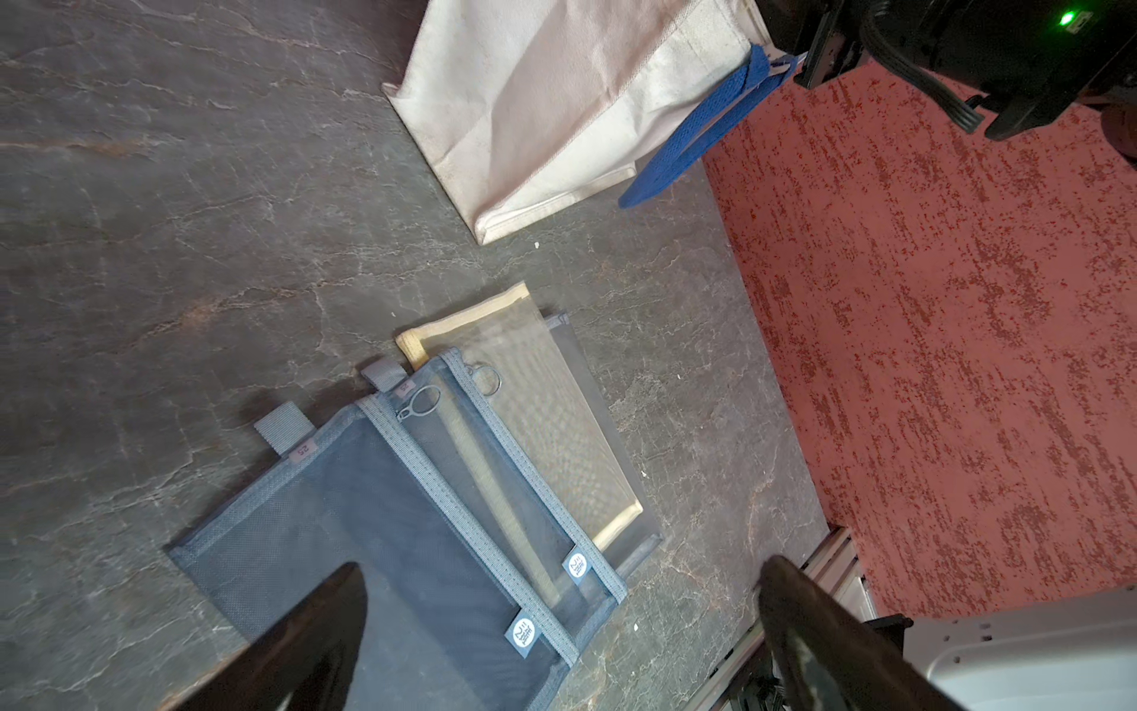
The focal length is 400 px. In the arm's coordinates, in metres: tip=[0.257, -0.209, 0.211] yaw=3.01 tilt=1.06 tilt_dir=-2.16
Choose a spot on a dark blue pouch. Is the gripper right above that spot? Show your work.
Dark blue pouch: pixel (344, 530)
Spot straight below the gripper: (357, 560)
Gap right in the picture ≈ -0.010 m
Gap up in the picture ≈ 0.016 m
Picture right, in the arm's axes = (cos(yaw), sin(yaw)) = (cos(3.01), sin(3.01)) = (-0.991, 0.131)
Picture up, in the arm's axes = (-sin(yaw), cos(yaw)) = (-0.131, -0.991)
Move = gap right * picture right + gap up * picture up = -0.010 * (-0.991, 0.131) + 0.016 * (-0.131, -0.991) = (0.008, -0.017) m
Goal = tip + move = (0.257, -0.209) + (0.008, -0.017) = (0.265, -0.226) m
Length of the move = sqrt(0.008^2 + (-0.017)^2) = 0.019 m
Lined up (within 0.02 m)? 0.019 < 0.02, so yes
